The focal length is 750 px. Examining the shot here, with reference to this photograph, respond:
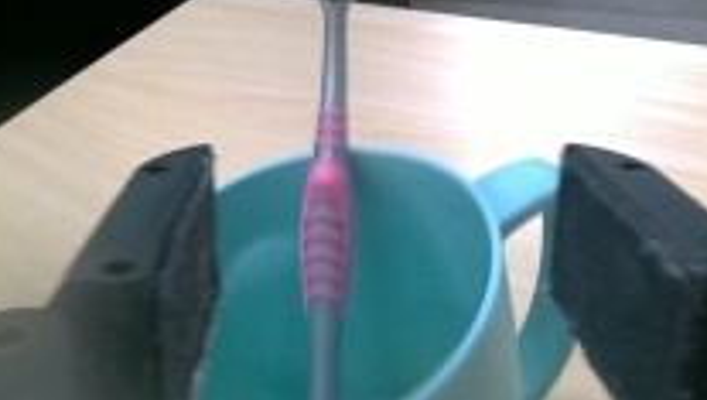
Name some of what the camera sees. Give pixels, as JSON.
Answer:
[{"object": "toothbrush", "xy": [333, 196]}]

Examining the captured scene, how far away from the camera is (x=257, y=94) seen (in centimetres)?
42.6

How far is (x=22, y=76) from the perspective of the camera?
4.096 ft

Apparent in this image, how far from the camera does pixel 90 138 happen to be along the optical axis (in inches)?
17.48

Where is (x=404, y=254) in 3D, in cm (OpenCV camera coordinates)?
(1.3, 1.4, 19.1)

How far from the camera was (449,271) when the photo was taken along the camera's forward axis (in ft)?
0.599

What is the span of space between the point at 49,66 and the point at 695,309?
135.6cm

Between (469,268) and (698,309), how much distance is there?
99 millimetres

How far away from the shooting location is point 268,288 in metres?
0.204

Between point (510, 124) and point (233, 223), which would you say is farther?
point (510, 124)

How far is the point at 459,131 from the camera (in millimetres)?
348

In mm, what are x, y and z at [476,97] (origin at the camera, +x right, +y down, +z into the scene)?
(60, -51, 365)

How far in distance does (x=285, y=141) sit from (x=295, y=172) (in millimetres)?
194

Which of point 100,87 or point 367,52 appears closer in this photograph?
point 367,52

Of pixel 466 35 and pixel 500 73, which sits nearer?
pixel 500 73

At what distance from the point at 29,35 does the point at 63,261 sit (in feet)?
3.355

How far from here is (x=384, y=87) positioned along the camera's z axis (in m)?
0.395

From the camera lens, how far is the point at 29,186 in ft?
1.386
